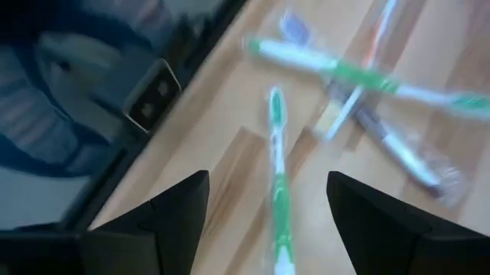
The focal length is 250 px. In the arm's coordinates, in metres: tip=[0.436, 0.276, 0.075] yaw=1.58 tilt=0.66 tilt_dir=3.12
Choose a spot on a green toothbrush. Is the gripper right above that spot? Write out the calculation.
Green toothbrush: at (277, 183)
Where the gripper would land: (257, 194)
Gap right in the image: about 0.015 m
Gap up in the image: about 0.008 m
Image right, in the arm's axes = (cos(yaw), sin(yaw)) = (cos(1.58), sin(1.58)) = (-0.009, 1.000)
Image up, in the arm's axes = (-sin(yaw), cos(yaw)) = (-1.000, -0.009)
Move = gap right * image right + gap up * image up = 0.015 * (-0.009, 1.000) + 0.008 * (-1.000, -0.009) = (-0.008, 0.015) m
Goal = tip + move = (0.436, 0.276) + (-0.008, 0.015) = (0.428, 0.291) m
Length of the move = sqrt((-0.008)^2 + 0.015^2) = 0.017 m
Lined up (within 0.02 m)? 0.017 < 0.02, so yes
